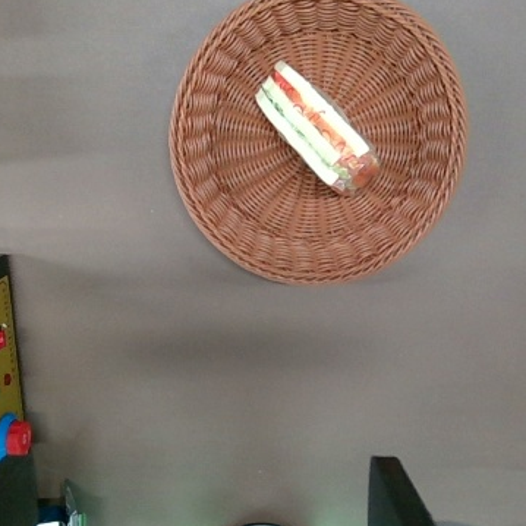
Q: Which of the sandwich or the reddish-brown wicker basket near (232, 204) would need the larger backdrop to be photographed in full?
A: the reddish-brown wicker basket
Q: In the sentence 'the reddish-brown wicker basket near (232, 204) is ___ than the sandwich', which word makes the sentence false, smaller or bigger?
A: smaller
